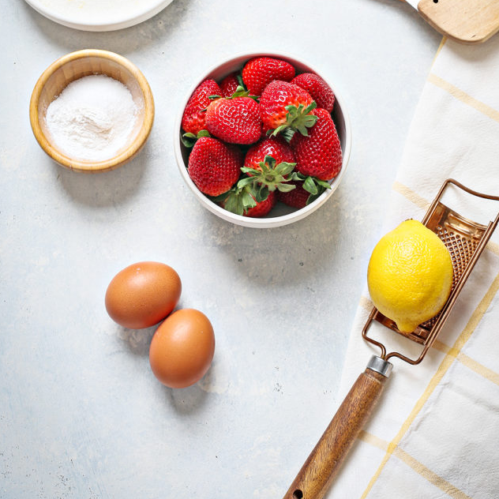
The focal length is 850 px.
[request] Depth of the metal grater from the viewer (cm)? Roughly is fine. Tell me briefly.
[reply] I'd estimate 61 cm.
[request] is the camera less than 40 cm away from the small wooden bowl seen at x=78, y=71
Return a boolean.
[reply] False
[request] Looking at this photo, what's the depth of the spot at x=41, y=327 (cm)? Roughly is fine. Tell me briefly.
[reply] The camera is 65 cm from the spot at x=41, y=327.
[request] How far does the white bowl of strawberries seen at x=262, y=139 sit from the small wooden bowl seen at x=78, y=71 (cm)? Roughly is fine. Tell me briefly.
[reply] My estimate is 16 cm.
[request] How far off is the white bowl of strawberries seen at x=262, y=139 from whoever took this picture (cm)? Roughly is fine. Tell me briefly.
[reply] It's roughly 57 cm from the lens.
